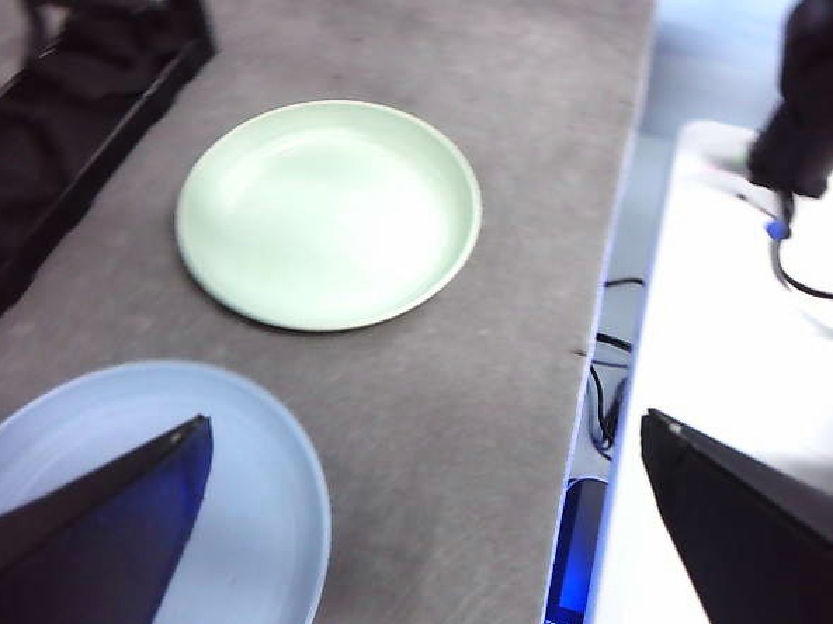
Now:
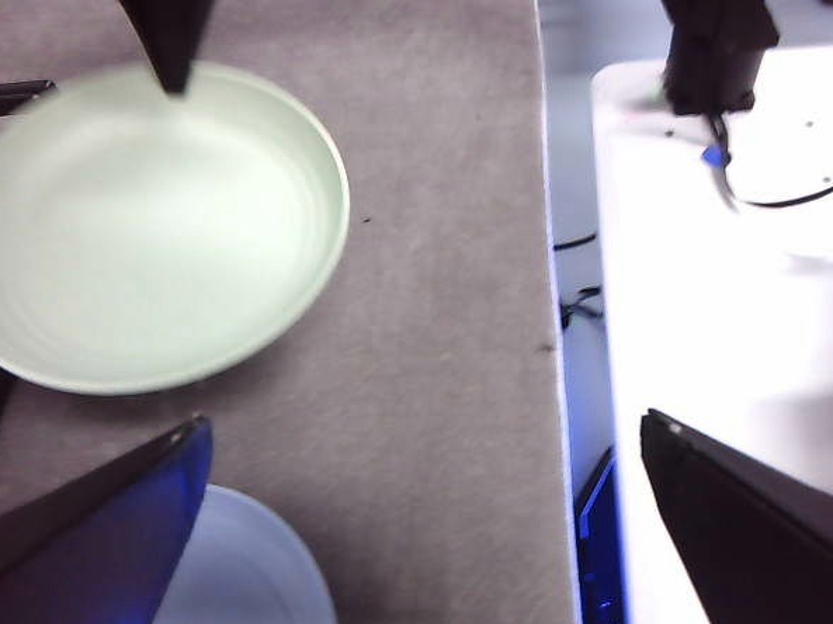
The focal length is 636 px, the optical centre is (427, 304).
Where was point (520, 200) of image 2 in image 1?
[589, 214]
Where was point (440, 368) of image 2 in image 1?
[476, 341]
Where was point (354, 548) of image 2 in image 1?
[356, 477]
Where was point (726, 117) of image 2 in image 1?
[796, 198]
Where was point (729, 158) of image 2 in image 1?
[789, 234]
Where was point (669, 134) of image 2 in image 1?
[741, 197]
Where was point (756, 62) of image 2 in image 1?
out of view
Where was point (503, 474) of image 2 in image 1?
[510, 452]
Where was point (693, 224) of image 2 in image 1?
[743, 284]
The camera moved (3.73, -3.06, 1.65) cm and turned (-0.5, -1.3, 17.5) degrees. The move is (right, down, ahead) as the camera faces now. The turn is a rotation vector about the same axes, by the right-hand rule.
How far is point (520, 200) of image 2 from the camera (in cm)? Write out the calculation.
Match in image 1: (589, 214)
Lens distortion: small
Without the rotation = (589, 214) rotated by (0.5, 1.3, -17.5) degrees = (569, 161)
Shift in x = 569 − 520 = 49 px
Pixels from centre = 569 − 427 = 142 px
Depth = (focal length × move right − pixels from centre × move ahead) / shift = (636 × 3.73 − 142 × 1.65) / 49 = (2372.28 − 234.3) / 49 = 2137.98 / 49 = 43.6 cm
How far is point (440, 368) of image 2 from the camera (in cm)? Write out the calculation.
Match in image 1: (476, 341)
Lens distortion: small
Without the rotation = (476, 341) rotated by (0.5, 1.3, -17.5) degrees = (498, 317)
Shift in x = 498 − 440 = 58 px
Pixels from centre = 498 − 427 = 71 px
Depth = (focal length × move right − pixels from centre × move ahead) / shift = (636 × 3.73 − 71 × 1.65) / 58 = (2372.28 − 117.15) / 58 = 2255.13 / 58 = 38.9 cm
